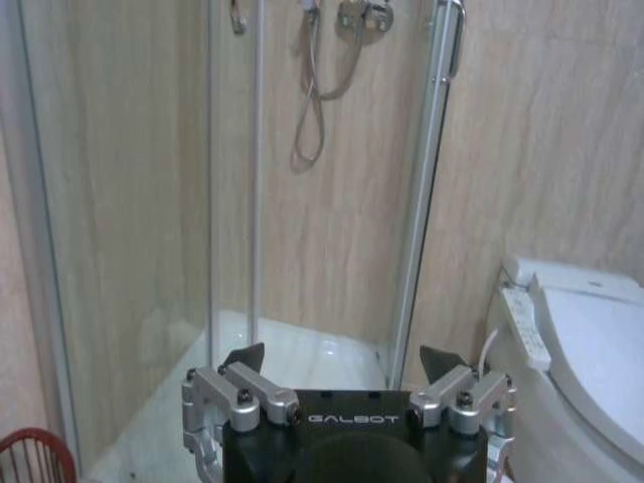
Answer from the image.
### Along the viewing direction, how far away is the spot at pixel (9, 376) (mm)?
about 659 mm

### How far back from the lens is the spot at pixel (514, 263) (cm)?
about 128.1 cm

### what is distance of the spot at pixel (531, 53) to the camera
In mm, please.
about 1227 mm

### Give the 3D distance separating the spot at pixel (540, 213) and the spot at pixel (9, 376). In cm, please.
about 169.0 cm

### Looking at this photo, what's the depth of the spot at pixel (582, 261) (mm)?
about 1360 mm

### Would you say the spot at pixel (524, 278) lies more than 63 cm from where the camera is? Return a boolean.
true

